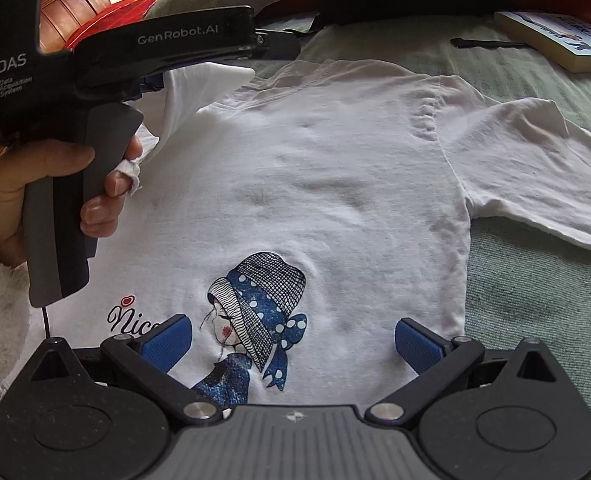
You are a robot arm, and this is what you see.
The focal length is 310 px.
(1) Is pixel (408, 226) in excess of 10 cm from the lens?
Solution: Yep.
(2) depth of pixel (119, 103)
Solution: About 14.5 cm.
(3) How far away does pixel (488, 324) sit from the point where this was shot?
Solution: About 14.3 cm.
